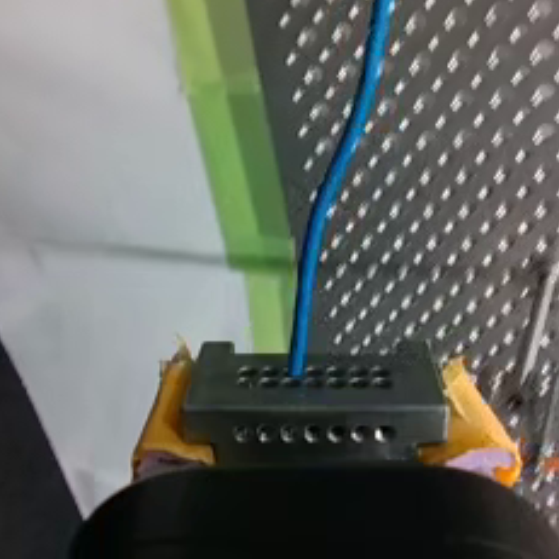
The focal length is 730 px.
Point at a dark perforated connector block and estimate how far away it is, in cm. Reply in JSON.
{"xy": [359, 412], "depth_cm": 11.2}
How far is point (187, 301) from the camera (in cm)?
51.8
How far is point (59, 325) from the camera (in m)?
0.60
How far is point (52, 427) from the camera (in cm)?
68.8
